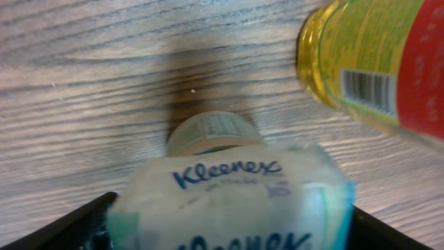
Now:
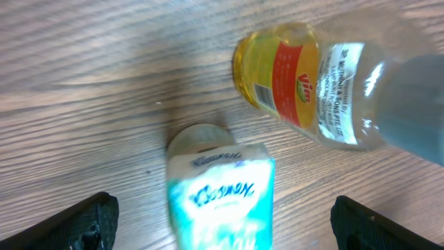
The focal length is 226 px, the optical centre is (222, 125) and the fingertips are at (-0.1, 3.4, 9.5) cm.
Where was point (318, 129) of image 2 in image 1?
out of view
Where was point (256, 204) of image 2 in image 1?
out of view
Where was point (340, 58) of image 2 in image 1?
out of view
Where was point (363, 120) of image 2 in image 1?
out of view
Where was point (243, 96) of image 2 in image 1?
[310, 90]
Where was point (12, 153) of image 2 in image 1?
[6, 144]
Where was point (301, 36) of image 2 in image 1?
out of view
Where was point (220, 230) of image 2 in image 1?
out of view
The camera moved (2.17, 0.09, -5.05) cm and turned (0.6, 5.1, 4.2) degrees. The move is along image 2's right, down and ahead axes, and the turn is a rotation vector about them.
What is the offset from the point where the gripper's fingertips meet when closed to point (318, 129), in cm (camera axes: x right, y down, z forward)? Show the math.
Match in image 1: out of view, so can't triangulate
Depth: about 9.6 cm
Right of the camera = (x - centre x) * depth / focal length = (318 - 222) * 9.6 / 226 = 4.1 cm
Down from the camera = (y - centre y) * depth / focal length = (129 - 125) * 9.6 / 226 = 0.2 cm
From the fingertips = (right, down, depth) - fingertips = (4.1, 0.2, 9.6) - (-0.1, 3.4, 9.5) = (4.2, -3.2, 0.1) cm
Between the fingers? no
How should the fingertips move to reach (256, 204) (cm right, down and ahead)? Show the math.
Match in image 1: out of view, so can't triangulate
Depth: about 10.7 cm
Right of the camera = (x - centre x) * depth / focal length = (256 - 222) * 10.7 / 226 = 1.6 cm
Down from the camera = (y - centre y) * depth / focal length = (204 - 125) * 10.7 / 226 = 3.7 cm
From the fingertips = (right, down, depth) - fingertips = (1.6, 3.7, 10.7) - (-0.1, 3.4, 9.5) = (1.7, 0.3, 1.2) cm
Between the fingers? maybe
